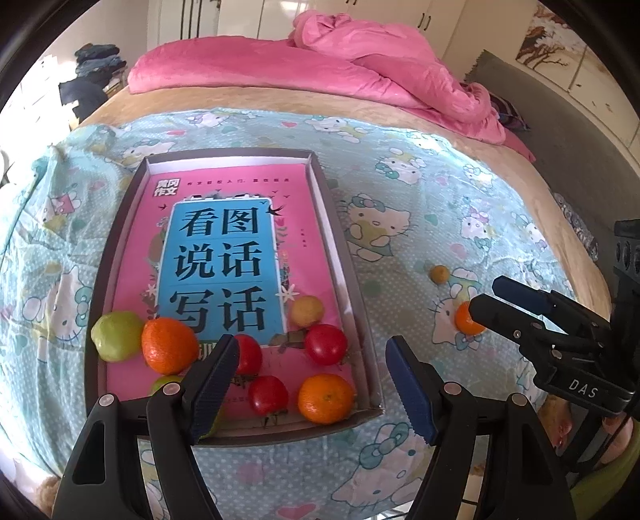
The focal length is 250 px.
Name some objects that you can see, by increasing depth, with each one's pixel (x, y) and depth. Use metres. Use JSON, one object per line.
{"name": "green fruit", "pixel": [116, 336], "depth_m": 0.129}
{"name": "green fruit", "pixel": [163, 380], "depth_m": 0.129}
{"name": "orange fruit", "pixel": [169, 346], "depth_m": 0.137}
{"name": "orange fruit", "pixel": [323, 399], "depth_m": 0.147}
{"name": "red tomato", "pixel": [267, 395], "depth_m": 0.149}
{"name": "red tomato", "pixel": [250, 363], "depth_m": 0.159}
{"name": "red tomato", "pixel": [326, 344], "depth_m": 0.175}

